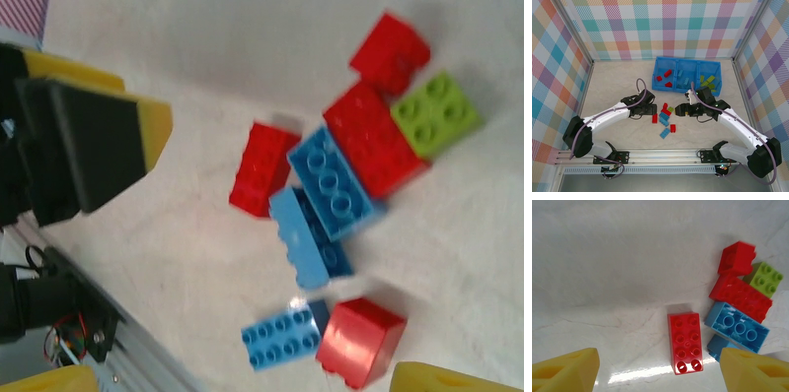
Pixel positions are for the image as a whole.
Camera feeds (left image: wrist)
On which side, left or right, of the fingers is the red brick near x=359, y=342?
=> right
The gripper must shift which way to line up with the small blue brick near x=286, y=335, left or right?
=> right
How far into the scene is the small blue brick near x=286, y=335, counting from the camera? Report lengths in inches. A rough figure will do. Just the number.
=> 10
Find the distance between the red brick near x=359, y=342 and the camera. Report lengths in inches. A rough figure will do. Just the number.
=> 8
